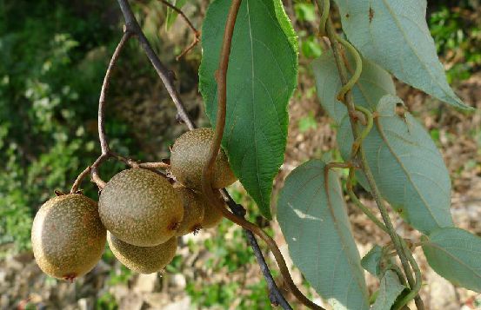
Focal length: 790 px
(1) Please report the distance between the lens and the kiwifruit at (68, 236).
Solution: 304 mm
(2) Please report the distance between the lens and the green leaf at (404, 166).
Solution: 323 mm
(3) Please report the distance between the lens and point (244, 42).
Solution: 289 mm
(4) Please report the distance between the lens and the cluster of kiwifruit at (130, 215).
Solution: 294 mm
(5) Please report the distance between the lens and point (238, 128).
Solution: 281 mm
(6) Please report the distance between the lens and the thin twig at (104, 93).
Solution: 329 mm
